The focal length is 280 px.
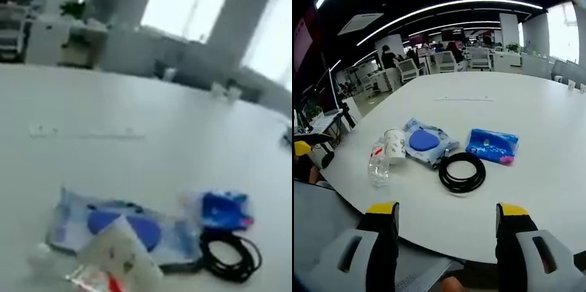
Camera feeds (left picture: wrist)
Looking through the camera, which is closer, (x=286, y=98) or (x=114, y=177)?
(x=114, y=177)

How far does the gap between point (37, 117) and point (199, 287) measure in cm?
52.4

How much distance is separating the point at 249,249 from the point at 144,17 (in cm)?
453.0

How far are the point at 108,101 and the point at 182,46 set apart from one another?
6.865 feet

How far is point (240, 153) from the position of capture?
84.3cm

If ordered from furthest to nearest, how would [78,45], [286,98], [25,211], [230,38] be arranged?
[78,45] > [230,38] > [286,98] > [25,211]

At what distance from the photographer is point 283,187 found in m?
0.735

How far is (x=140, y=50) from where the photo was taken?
232.3 cm

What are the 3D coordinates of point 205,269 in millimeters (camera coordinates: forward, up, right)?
(371, -178, 86)

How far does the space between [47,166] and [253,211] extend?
430 millimetres

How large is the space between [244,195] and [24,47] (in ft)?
9.804

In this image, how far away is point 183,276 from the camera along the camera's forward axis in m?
0.348

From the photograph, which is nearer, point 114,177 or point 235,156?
point 114,177

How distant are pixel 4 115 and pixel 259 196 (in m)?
0.645

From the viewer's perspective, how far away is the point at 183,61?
268.6cm

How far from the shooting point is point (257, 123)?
51.47 inches

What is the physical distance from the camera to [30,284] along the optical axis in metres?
0.269

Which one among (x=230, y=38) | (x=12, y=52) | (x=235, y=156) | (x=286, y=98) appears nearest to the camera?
(x=235, y=156)

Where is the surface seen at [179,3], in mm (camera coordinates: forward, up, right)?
(3684, 2114, 449)

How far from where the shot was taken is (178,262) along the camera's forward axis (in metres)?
0.349

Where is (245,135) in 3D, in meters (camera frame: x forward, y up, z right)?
(1.048, 0.049, 0.388)

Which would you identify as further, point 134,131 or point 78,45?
point 78,45

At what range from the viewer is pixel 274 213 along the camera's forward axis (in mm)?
584
